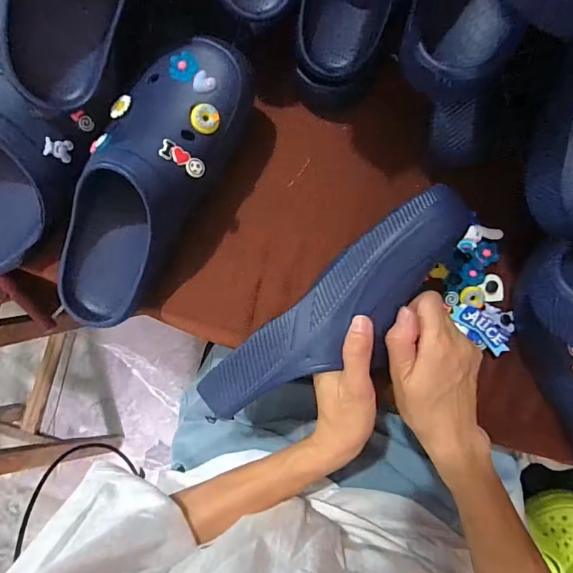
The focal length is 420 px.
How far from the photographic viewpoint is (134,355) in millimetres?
1126

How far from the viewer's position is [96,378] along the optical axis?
113.6 centimetres

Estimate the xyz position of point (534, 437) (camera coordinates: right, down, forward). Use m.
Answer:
(0.245, 0.150, 0.415)

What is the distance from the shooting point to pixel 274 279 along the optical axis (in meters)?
0.461

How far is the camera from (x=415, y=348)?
327 mm

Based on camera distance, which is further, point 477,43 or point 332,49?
point 332,49

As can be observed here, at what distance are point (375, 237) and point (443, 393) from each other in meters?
0.131

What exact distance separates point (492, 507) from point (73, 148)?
1.554ft

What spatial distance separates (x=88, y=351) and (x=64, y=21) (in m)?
0.964

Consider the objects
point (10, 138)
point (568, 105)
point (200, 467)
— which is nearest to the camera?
point (568, 105)

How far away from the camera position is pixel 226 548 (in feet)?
0.885

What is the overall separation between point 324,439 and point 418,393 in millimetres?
81

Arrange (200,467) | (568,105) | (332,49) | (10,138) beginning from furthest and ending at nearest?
(200,467) → (332,49) → (10,138) → (568,105)

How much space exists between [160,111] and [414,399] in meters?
0.319

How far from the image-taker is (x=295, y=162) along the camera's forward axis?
45.3 centimetres

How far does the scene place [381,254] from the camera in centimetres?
32.6

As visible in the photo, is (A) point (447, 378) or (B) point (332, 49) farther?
(B) point (332, 49)

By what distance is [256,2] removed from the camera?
0.374 m

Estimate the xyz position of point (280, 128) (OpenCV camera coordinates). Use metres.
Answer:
(-0.007, -0.173, 0.457)

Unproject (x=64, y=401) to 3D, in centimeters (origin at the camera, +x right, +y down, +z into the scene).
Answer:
(-60.7, 31.3, 114.4)

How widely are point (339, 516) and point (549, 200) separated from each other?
32.4 cm

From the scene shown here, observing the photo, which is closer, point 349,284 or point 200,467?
point 349,284

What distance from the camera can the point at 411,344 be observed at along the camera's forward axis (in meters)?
0.326
